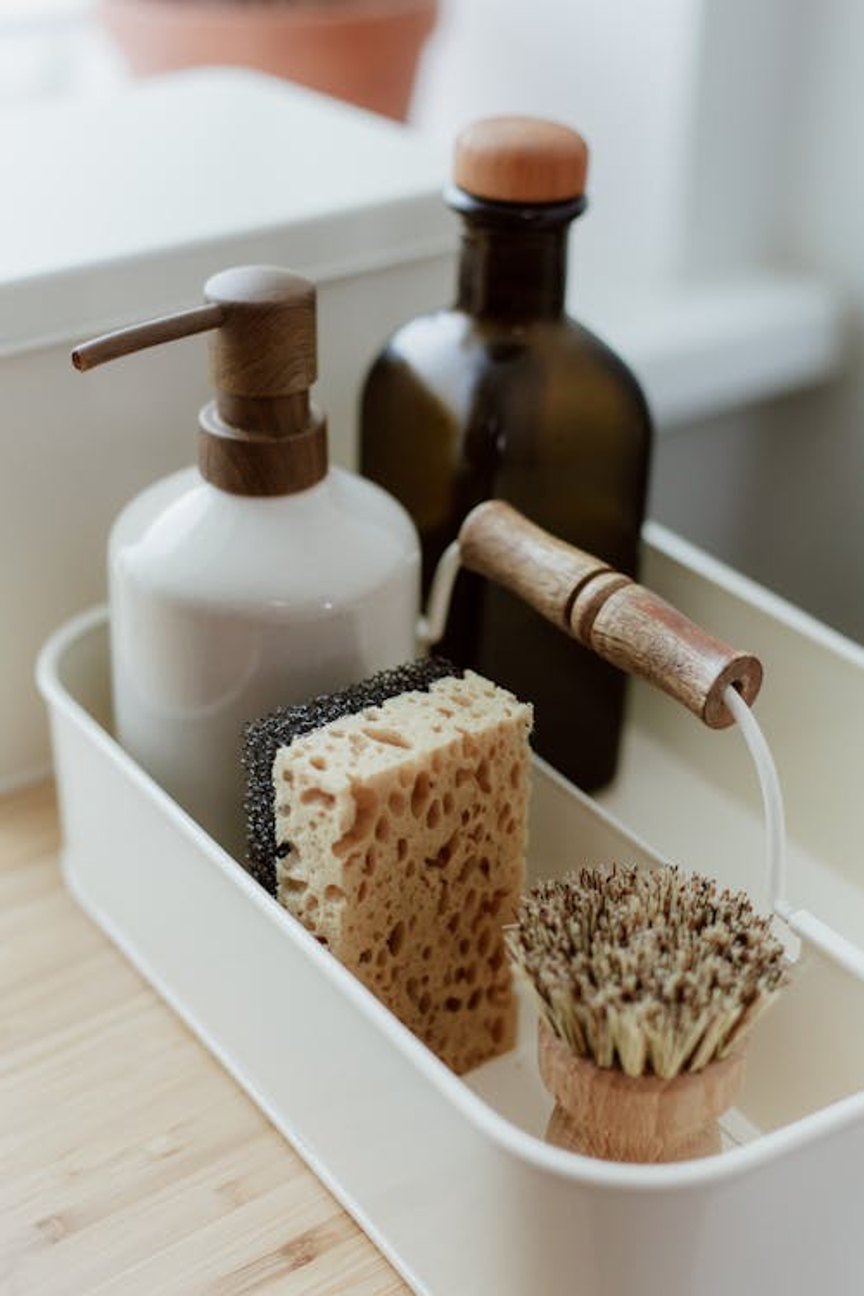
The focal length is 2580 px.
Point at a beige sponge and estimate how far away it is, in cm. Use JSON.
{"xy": [415, 852], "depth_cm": 65.9}
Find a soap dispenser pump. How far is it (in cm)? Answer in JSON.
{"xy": [249, 557], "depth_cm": 69.7}
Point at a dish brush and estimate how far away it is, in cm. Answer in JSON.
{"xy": [645, 1006], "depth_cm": 58.2}
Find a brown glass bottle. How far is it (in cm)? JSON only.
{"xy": [517, 441], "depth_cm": 76.2}
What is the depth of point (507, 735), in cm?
66.3
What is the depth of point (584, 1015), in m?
0.59
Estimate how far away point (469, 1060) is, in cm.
71.4
